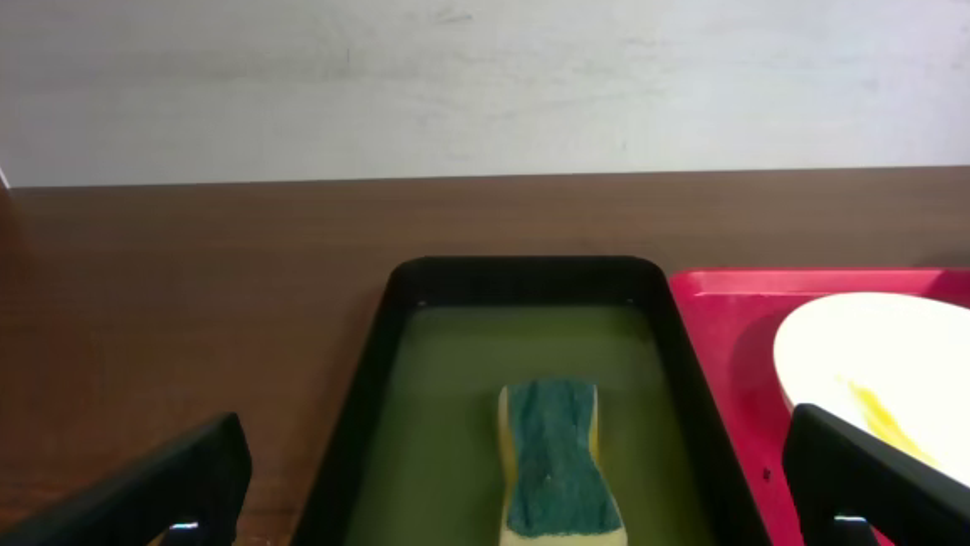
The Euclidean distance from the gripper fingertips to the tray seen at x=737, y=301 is 13.8 in.
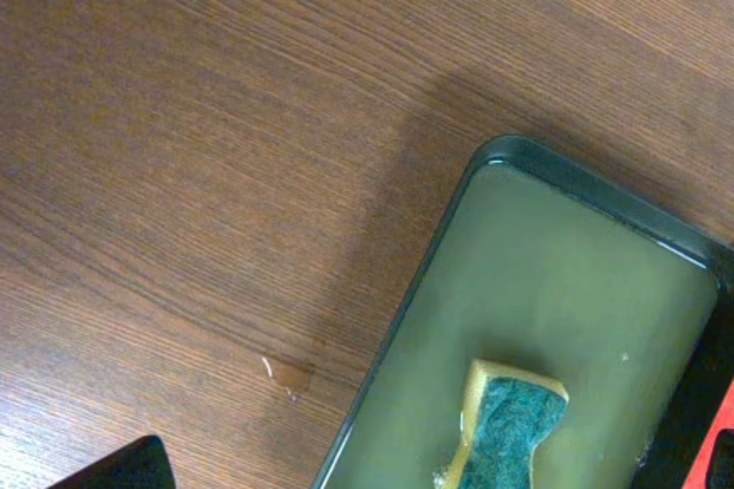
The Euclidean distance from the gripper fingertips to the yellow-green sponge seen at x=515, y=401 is 8.4 in.
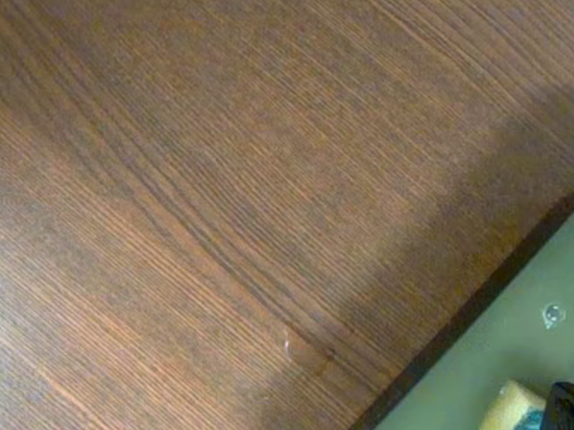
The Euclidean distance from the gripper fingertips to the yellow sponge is 9.6 in.
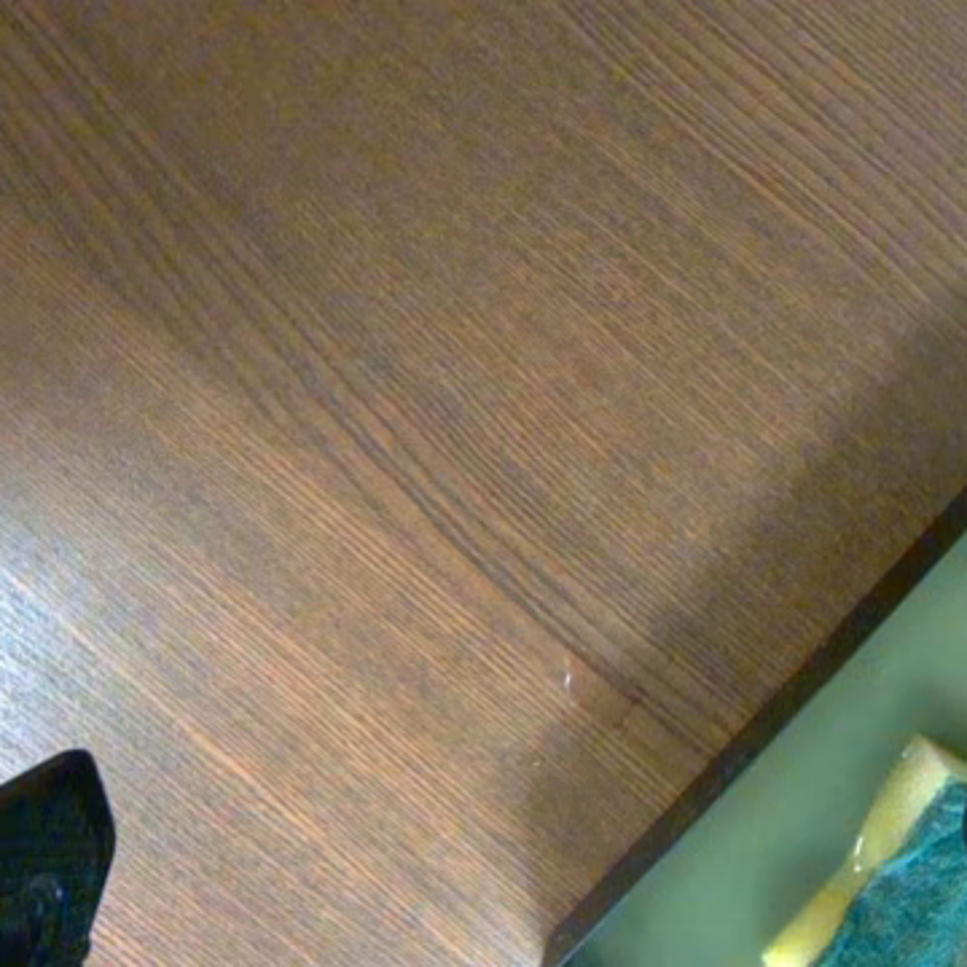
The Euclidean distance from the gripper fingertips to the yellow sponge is 9.6 in.
